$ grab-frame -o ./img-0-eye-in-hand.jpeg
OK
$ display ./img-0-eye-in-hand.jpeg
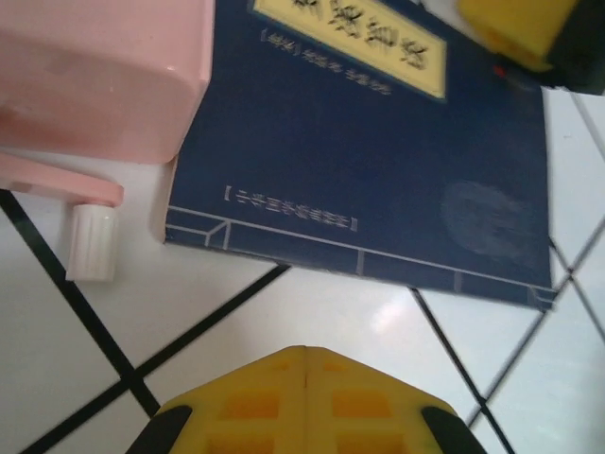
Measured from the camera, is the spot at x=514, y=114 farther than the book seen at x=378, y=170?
yes
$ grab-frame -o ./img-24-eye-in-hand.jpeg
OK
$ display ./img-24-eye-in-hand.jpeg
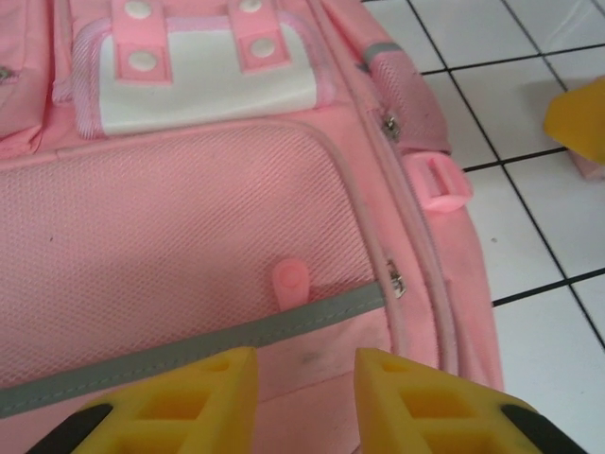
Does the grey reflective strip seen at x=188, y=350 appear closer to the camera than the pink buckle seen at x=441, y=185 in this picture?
yes
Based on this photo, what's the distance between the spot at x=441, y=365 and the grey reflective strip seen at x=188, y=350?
9.6 centimeters
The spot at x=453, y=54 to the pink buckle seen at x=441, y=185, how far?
21.5 centimeters
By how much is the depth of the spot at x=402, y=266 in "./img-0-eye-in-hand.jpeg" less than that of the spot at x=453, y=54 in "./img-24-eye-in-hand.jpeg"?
19.6 centimeters
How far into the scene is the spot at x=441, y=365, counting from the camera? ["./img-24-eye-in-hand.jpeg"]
14.3 centimeters
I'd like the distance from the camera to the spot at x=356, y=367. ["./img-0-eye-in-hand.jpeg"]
7.9 centimeters
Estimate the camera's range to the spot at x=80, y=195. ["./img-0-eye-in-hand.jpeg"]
9.8 centimeters
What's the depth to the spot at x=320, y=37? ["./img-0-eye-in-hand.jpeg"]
14.2 centimeters
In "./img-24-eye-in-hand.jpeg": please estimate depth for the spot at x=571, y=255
26.6 centimeters
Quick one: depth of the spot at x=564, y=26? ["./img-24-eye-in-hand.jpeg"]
36.7 centimeters
